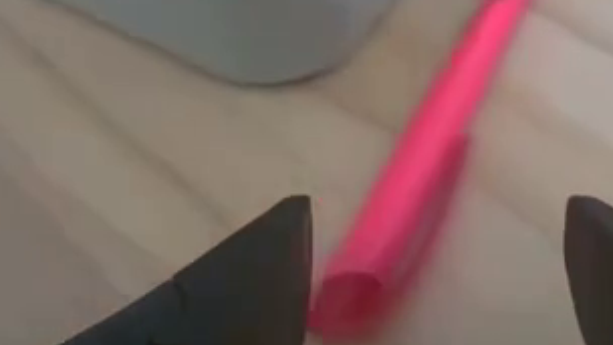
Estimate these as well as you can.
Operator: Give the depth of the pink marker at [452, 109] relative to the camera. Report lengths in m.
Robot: 0.140 m
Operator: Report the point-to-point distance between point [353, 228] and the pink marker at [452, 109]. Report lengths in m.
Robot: 0.035 m
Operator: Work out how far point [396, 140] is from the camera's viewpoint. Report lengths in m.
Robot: 0.150 m
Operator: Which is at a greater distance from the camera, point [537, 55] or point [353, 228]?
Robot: point [537, 55]
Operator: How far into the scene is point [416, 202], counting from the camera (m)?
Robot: 0.129 m
